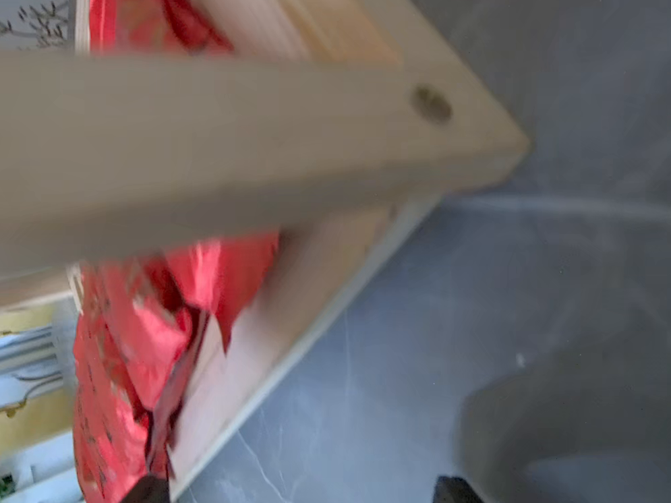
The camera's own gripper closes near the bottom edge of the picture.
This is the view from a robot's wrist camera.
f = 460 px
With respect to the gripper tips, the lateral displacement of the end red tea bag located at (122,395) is 6cm to the left.
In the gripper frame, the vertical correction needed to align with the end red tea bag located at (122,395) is 3cm down.
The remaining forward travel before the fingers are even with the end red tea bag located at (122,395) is 6cm.
